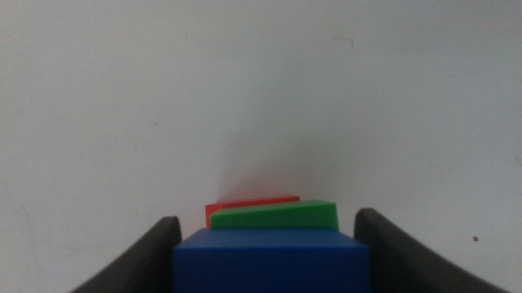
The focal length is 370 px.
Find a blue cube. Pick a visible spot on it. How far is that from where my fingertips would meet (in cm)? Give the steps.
Where the fingertips would meet: at (276, 236), depth ≈ 11.9 cm
Blue cube: at (231, 260), depth ≈ 10.5 cm
Forward = object depth − fingertip depth = 10.5 − 11.9 = -1.4 cm
Right of the fingertips ≈ -1.3 cm
Down from the fingertips ≈ 0.3 cm
Total distance = √(forward² + right² + down²) = √((-1.4)² + (-1.3)² + 0.3²) = 1.9 cm
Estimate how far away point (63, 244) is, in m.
0.24
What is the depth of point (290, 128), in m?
0.25
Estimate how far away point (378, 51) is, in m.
0.26
